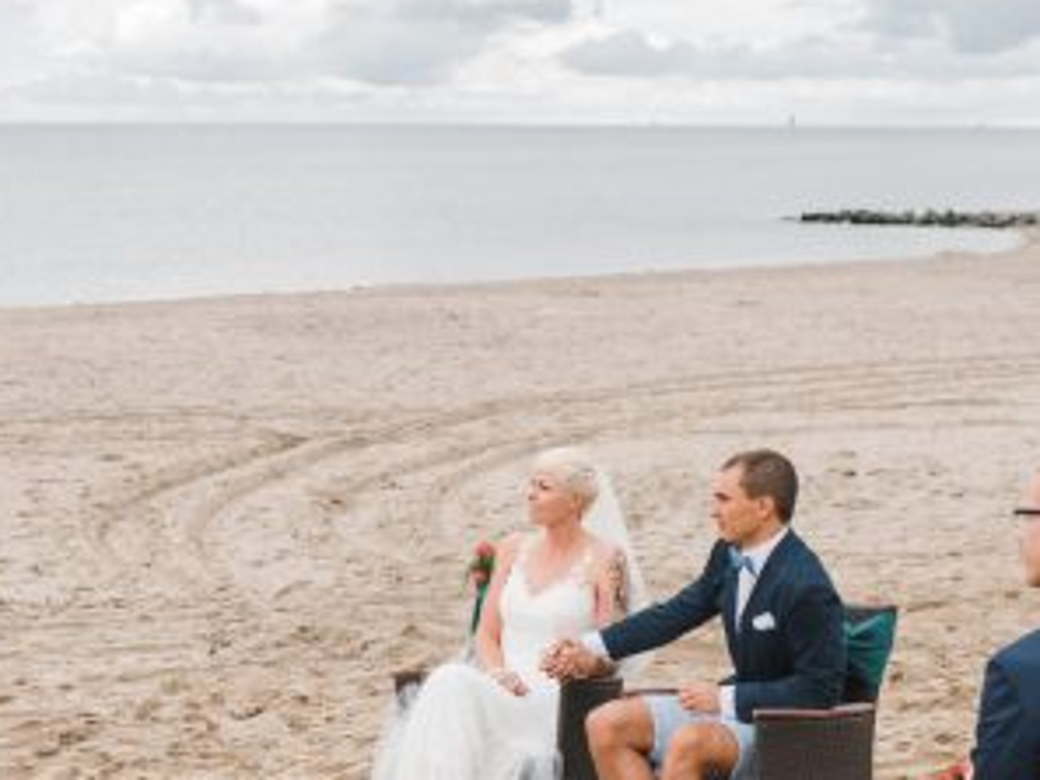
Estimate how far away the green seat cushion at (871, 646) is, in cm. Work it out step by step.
Edges: (871, 605), (871, 698)
Physical span ≈ 30.1 cm
Span in pixels = 698 − 605 = 93 px
Focal length ≈ 2100 px
Distance = focal length × physical span ÷ span in pixels = 2100 × 30.1 ÷ 93 = 679.7 cm
